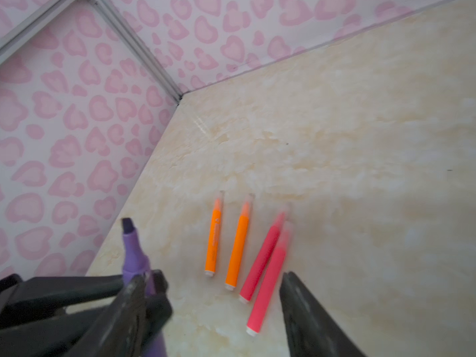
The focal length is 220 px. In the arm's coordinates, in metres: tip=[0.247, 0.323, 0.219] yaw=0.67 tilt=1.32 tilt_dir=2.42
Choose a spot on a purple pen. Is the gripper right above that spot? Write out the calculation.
Purple pen: pixel (137, 266)
Where the gripper would land: (334, 348)
Offset right in the picture ≈ -0.043 m
Offset up in the picture ≈ 0.015 m
Picture right, in the arm's axes = (cos(yaw), sin(yaw)) = (cos(0.67), sin(0.67)) = (0.784, 0.621)
Picture up, in the arm's axes = (-sin(yaw), cos(yaw)) = (-0.621, 0.784)
Move = offset right × picture right + offset up × picture up = -0.043 × (0.784, 0.621) + 0.015 × (-0.621, 0.784) = (-0.043, -0.015) m
Goal = tip + move = (0.247, 0.323) + (-0.043, -0.015) = (0.204, 0.308) m
Distance to move = √((-0.043)² + (-0.015)²) = 0.046 m
Lined up (within 0.02 m)? 0.046 ≥ 0.02, so no
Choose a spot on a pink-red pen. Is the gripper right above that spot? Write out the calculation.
Pink-red pen: pixel (254, 324)
Where the gripper would land: (334, 348)
Offset right in the picture ≈ -0.078 m
Offset up in the picture ≈ 0.026 m
Picture right, in the arm's axes = (cos(yaw), sin(yaw)) = (cos(0.67), sin(0.67)) = (0.784, 0.621)
Picture up, in the arm's axes = (-sin(yaw), cos(yaw)) = (-0.621, 0.784)
Move = offset right × picture right + offset up × picture up = -0.078 × (0.784, 0.621) + 0.026 × (-0.621, 0.784) = (-0.077, -0.028) m
Goal = tip + move = (0.247, 0.323) + (-0.077, -0.028) = (0.170, 0.295) m
Distance to move = √((-0.077)² + (-0.028)²) = 0.082 m
Lined up (within 0.02 m)? 0.082 ≥ 0.02, so no
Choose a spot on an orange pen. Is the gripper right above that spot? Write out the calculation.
Orange pen: pixel (243, 223)
Where the gripper would land: (334, 348)
Offset right in the picture ≈ -0.076 m
Offset up in the picture ≈ 0.148 m
Picture right, in the arm's axes = (cos(yaw), sin(yaw)) = (cos(0.67), sin(0.67)) = (0.784, 0.621)
Picture up, in the arm's axes = (-sin(yaw), cos(yaw)) = (-0.621, 0.784)
Move = offset right × picture right + offset up × picture up = -0.076 × (0.784, 0.621) + 0.148 × (-0.621, 0.784) = (-0.151, 0.069) m
Goal = tip + move = (0.247, 0.323) + (-0.151, 0.069) = (0.096, 0.392) m
Distance to move = √((-0.151)² + 0.069²) = 0.166 m
Lined up (within 0.02 m)? 0.166 ≥ 0.02, so no
